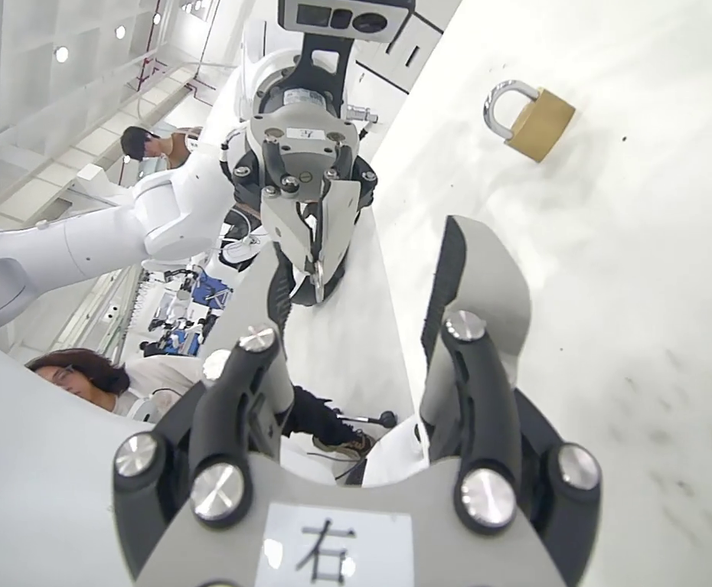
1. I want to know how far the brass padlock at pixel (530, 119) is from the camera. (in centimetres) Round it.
25 centimetres
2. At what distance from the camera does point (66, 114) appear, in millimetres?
4151 millimetres
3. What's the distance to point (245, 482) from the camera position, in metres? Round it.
0.06 metres
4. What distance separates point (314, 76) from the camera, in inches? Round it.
9 inches
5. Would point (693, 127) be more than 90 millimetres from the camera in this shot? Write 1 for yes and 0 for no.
1
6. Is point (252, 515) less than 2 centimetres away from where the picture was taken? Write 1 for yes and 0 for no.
0
